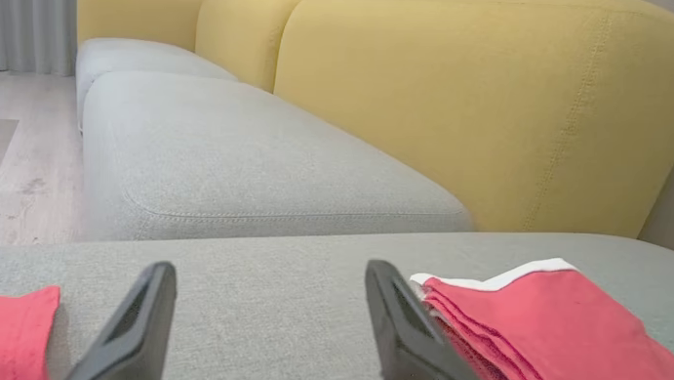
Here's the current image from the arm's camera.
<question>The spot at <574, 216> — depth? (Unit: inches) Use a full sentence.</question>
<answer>The depth of the spot at <574, 216> is 31.4 inches.</answer>
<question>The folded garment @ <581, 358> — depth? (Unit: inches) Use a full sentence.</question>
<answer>The depth of the folded garment @ <581, 358> is 10.6 inches.</answer>
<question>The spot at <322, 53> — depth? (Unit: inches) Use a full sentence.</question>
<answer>The depth of the spot at <322, 53> is 53.6 inches.</answer>
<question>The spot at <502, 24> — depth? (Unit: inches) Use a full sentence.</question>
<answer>The depth of the spot at <502, 24> is 33.6 inches.</answer>
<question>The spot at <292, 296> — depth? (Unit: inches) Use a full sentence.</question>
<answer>The depth of the spot at <292, 296> is 12.9 inches.</answer>
